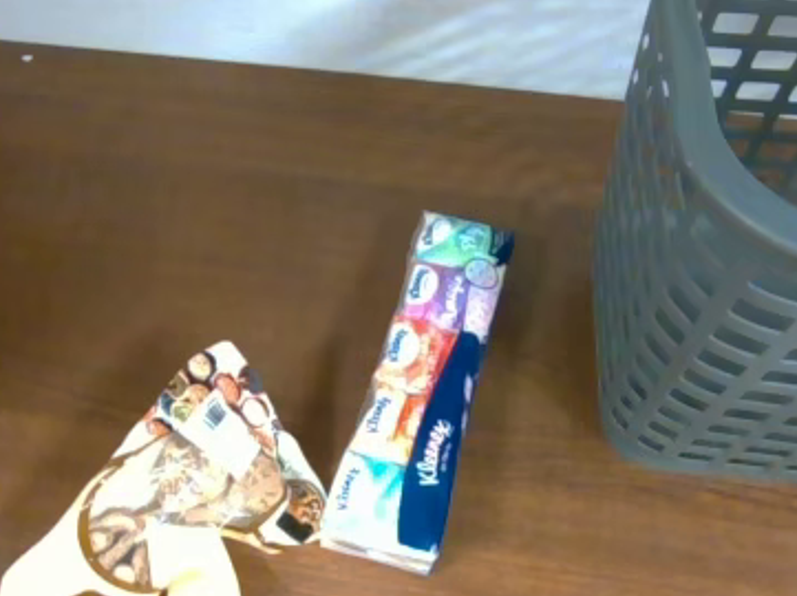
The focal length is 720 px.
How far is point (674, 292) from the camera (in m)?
0.347
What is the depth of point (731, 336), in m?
0.337
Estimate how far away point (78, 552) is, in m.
0.416
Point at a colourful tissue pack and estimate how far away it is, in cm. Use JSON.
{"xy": [391, 486], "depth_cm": 44.0}
